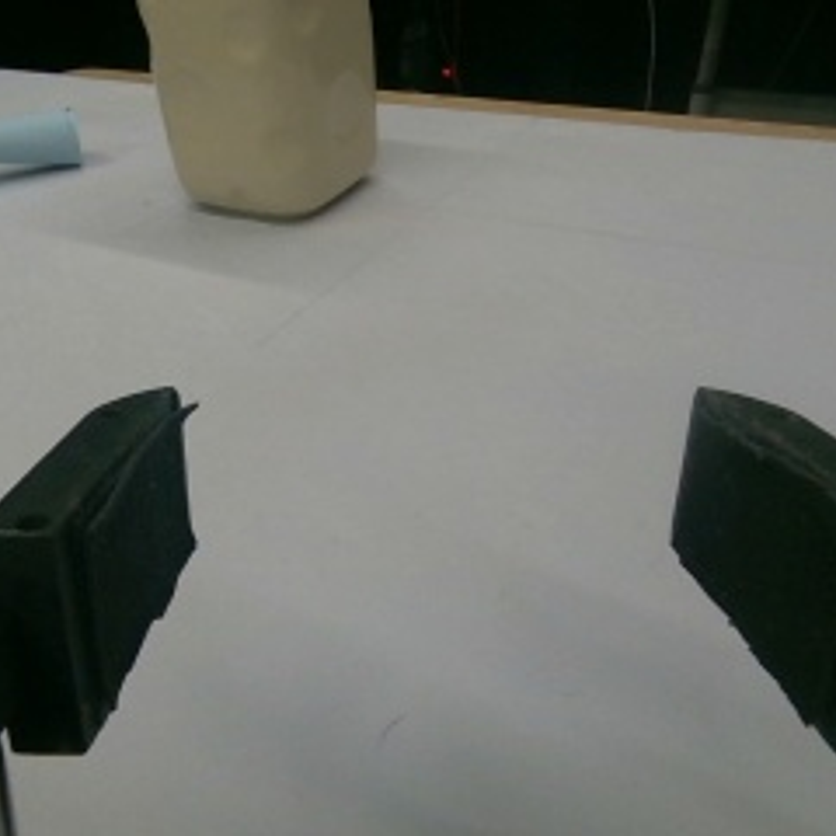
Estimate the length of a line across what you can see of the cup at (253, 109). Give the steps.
True size ≈ 9.5 cm
Edges: (161, 109), (374, 109)
Size in pixels = 374 - 161 = 213 px
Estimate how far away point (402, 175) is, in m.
0.387
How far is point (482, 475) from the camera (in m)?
0.202
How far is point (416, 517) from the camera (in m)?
0.191
